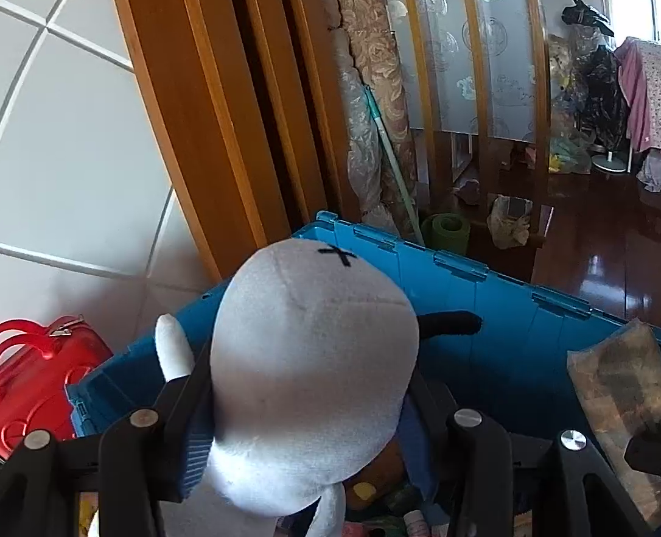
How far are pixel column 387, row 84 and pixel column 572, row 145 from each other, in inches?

Around 95.4 in.

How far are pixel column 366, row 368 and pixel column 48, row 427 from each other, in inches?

Around 25.1 in.

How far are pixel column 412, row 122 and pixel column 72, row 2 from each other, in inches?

Around 46.2 in.

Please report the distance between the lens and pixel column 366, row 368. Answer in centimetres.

Around 8.4 cm.

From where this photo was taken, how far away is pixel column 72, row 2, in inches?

I'd estimate 17.8 in.

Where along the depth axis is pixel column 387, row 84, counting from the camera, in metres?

Approximately 1.042 m.

